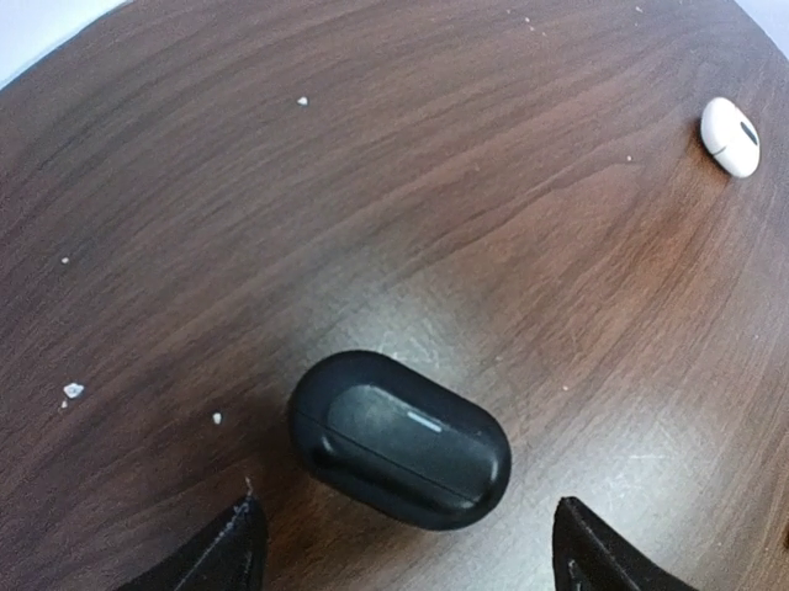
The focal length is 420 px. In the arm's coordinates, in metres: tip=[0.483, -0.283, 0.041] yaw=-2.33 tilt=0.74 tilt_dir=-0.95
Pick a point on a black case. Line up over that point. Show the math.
Black case: pixel (379, 431)
Going straight down, the gripper lands at: (403, 515)
Offset right in the picture ~ -0.007 m
Offset up in the picture ~ 0.024 m
Picture right, in the arm's axes = (cos(yaw), sin(yaw)) = (cos(-2.33), sin(-2.33)) = (-0.688, -0.725)
Picture up, in the arm's axes = (-sin(yaw), cos(yaw)) = (0.725, -0.688)
Move = offset right * picture right + offset up * picture up = -0.007 * (-0.688, -0.725) + 0.024 * (0.725, -0.688) = (0.022, -0.011) m
New position = tip + move = (0.483, -0.283) + (0.022, -0.011) = (0.505, -0.294) m
Length of the move = sqrt(0.022**2 + (-0.011)**2) = 0.025 m
Lined up before moving (within 0.02 m)? 0.025 >= 0.02, so no
